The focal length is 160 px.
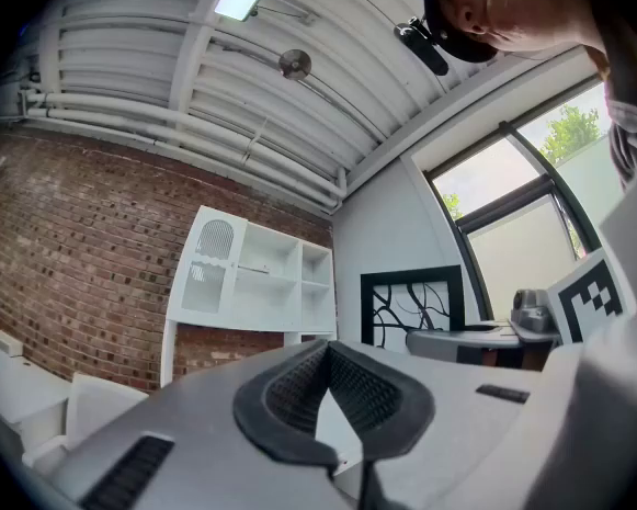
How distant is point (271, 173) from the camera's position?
137.9 cm

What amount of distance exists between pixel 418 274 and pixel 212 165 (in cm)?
171.3

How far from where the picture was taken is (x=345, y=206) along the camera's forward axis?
1.926 m

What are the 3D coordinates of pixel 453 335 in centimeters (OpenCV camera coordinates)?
(11.0, 6.5, 10.2)

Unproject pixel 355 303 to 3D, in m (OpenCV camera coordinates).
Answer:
(0.333, 0.434, 1.422)

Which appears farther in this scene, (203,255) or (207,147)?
(207,147)

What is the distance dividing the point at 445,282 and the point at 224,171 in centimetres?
175.7

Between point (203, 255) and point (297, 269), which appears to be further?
point (297, 269)

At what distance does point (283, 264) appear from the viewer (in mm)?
1319

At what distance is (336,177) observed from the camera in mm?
1840

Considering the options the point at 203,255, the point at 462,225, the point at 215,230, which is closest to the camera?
the point at 203,255

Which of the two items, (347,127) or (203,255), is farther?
(347,127)

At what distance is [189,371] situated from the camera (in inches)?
28.33

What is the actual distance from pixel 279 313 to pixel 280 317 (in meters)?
0.033

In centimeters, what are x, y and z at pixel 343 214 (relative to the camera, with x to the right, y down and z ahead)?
(29.5, -48.3, 191.5)

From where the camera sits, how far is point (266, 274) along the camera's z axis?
38.55 inches

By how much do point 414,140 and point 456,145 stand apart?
40.3cm

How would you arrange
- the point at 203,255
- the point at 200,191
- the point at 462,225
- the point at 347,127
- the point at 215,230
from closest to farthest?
the point at 203,255 < the point at 215,230 < the point at 462,225 < the point at 200,191 < the point at 347,127

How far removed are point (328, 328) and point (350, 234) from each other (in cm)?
101.1

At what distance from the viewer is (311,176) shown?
141.8 centimetres

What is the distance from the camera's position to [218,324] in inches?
27.59

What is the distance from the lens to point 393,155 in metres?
1.385

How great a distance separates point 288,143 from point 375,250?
133.8cm
